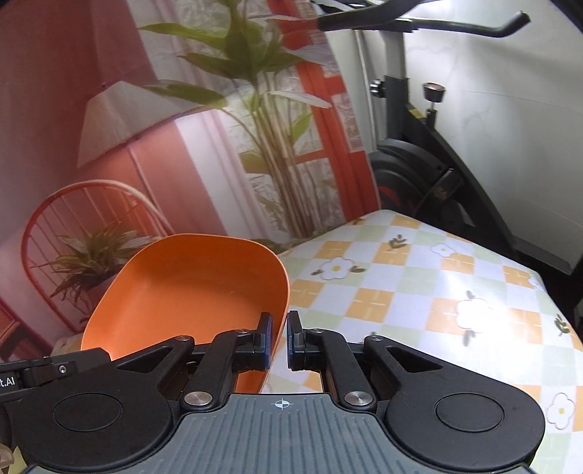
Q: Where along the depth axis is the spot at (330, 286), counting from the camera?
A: Approx. 0.414 m
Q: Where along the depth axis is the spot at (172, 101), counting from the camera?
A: Approx. 0.452 m
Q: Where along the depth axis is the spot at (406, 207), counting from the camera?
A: Approx. 0.716 m
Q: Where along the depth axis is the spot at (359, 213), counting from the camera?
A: Approx. 0.687 m
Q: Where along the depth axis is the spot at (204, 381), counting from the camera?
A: Approx. 0.062 m
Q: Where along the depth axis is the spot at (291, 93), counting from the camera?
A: Approx. 0.520 m
